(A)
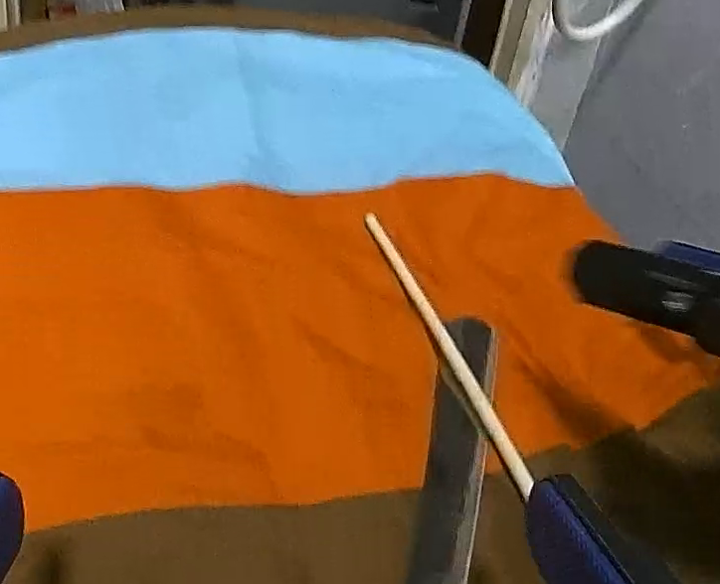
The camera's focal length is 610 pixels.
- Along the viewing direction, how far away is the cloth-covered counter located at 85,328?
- The cloth-covered counter located at 85,328 appears at a camera distance of 18.6 cm.
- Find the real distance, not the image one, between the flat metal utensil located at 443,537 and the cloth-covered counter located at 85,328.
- As the crow flies, the flat metal utensil located at 443,537 to the cloth-covered counter located at 85,328 is 13.0 cm.
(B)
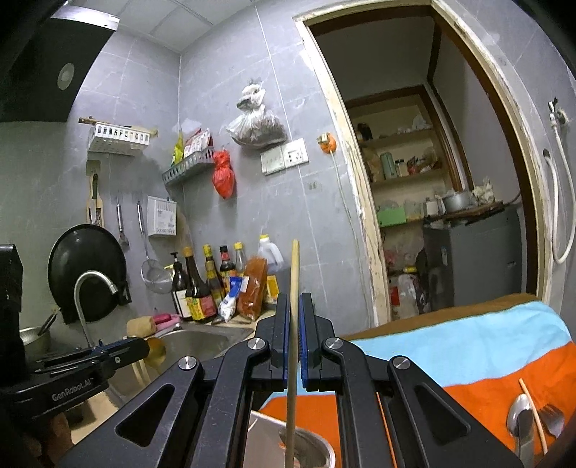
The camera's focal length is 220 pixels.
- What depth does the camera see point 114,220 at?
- Point 114,220 sits 62.5 cm from the camera.
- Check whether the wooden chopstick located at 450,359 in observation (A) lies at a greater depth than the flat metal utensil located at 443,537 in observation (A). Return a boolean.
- true
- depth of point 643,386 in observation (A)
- The distance between the lens and point 643,386 in observation (A) is 22.7 cm.
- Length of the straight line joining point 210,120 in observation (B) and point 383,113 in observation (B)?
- A string stretched from point 210,120 in observation (B) to point 383,113 in observation (B) would measure 169.8 cm.
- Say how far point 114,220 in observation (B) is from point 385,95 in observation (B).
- The vector from point 114,220 in observation (B) to point 385,95 in observation (B) has a length of 220.5 cm.
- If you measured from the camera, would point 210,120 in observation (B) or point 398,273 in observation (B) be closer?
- Comparing how far point 210,120 in observation (B) and point 398,273 in observation (B) are from the camera, the nearer is point 210,120 in observation (B).
